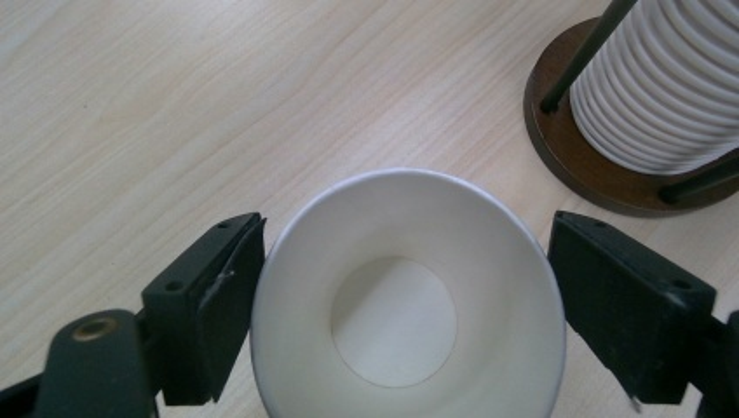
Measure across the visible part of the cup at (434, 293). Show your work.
Real size ≈ 6.7 cm
Endpoints: (257, 293), (558, 293)
Size in the image = 558 − 257 = 301 px
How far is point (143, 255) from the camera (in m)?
0.172
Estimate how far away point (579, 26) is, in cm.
19.1
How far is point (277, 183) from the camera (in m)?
0.181
